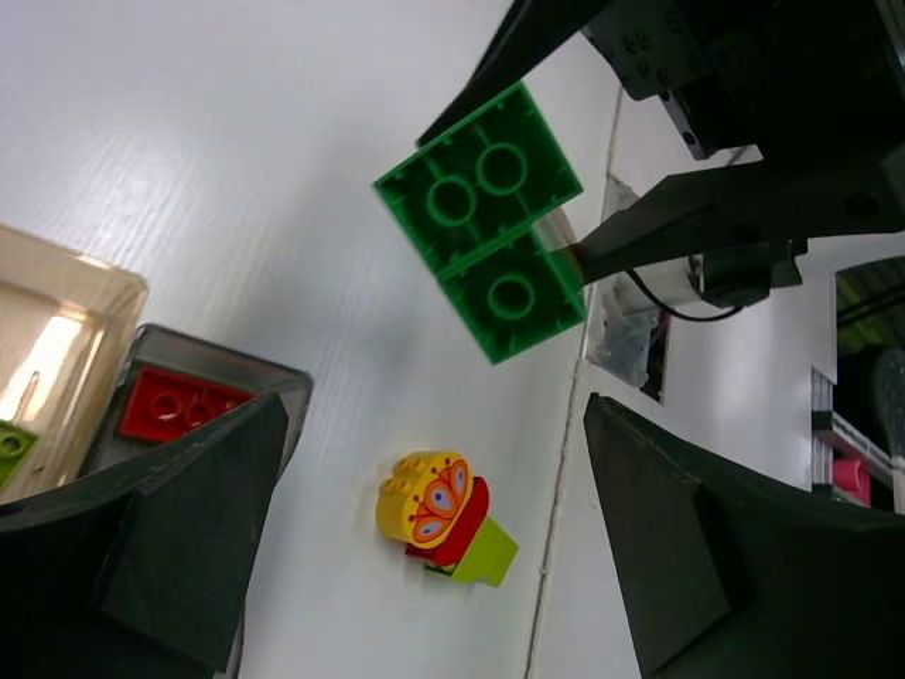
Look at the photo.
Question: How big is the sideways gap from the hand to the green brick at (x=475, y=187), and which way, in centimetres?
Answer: 1.2 cm to the right.

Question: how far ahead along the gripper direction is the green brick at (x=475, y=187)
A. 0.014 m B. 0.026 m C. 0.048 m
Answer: C

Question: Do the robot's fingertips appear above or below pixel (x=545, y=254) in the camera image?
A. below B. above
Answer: A

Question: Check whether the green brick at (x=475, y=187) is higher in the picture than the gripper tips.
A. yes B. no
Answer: A

